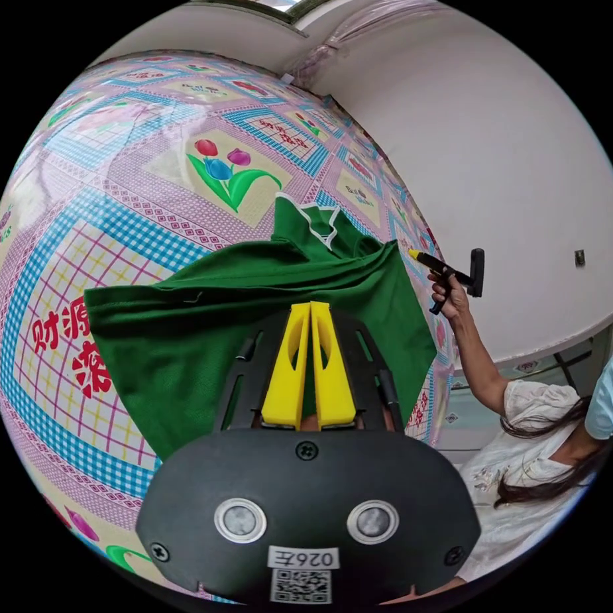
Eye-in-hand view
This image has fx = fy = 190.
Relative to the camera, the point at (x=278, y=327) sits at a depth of 10.1 cm.
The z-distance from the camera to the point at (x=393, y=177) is 86.2 cm.
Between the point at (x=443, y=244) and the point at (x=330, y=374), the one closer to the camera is the point at (x=330, y=374).
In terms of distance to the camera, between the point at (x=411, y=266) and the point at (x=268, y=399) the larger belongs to the point at (x=411, y=266).
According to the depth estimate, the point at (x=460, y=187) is 67.1 cm from the camera.
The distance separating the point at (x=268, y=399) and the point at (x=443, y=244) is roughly 117.9 cm.
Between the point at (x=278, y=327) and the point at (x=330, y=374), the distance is 3.9 cm.
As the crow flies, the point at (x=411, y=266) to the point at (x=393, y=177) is 73.3 cm.
